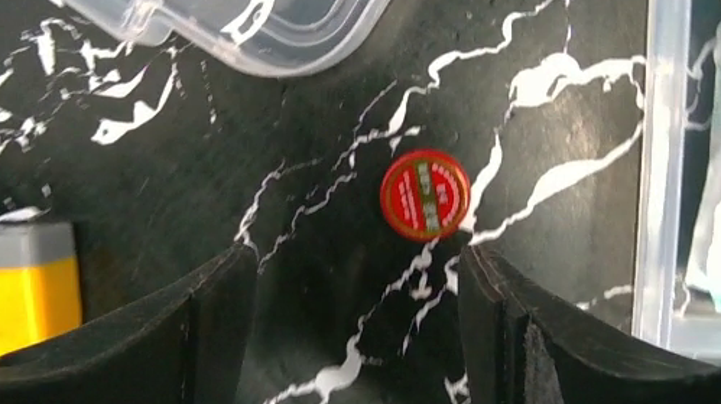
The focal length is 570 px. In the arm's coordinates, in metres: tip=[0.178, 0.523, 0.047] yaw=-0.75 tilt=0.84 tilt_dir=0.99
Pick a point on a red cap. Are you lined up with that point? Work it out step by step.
Red cap: pixel (425, 185)
Where the gripper would land if lowered vertically: (371, 242)
Error right in the picture ≈ 0.017 m
Error up in the picture ≈ 0.017 m
Picture right, in the arm's axes = (cos(yaw), sin(yaw)) = (cos(-0.75), sin(-0.75)) = (0.732, -0.682)
Picture up, in the arm's axes = (-sin(yaw), cos(yaw)) = (0.682, 0.732)
Move = error right × picture right + error up × picture up = 0.017 × (0.732, -0.682) + 0.017 × (0.682, 0.732) = (0.024, 0.001) m
Target = tip + move = (0.178, 0.523) + (0.024, 0.001) = (0.202, 0.524) m
Length of the move = √(0.024² + 0.001²) = 0.024 m
Lined up (within 0.02 m)? 0.024 ≥ 0.02, so no
